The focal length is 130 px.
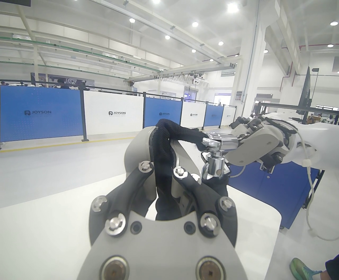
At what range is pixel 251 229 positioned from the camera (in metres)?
0.365

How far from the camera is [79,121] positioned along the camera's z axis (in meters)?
2.607

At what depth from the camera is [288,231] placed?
3.323 feet

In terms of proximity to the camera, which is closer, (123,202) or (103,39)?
(123,202)

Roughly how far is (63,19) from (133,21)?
2.235 m

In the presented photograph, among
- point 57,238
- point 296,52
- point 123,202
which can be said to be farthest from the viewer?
point 296,52

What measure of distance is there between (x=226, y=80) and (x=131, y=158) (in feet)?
23.776

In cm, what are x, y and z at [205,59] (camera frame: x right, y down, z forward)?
(213.1, -415.5, 642.5)

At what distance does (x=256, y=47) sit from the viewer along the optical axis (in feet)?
13.176

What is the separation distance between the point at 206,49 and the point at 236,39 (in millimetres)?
1224

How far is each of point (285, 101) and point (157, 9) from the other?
680.8 cm

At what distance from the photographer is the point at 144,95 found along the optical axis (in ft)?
11.020

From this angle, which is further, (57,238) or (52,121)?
(52,121)

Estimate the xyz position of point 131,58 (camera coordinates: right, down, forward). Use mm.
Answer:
(-1521, -3746, 5703)

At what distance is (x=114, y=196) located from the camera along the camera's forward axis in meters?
0.076

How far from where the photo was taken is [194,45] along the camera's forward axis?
4814 mm

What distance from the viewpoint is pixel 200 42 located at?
15.418 feet

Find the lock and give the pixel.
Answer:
[222,145]
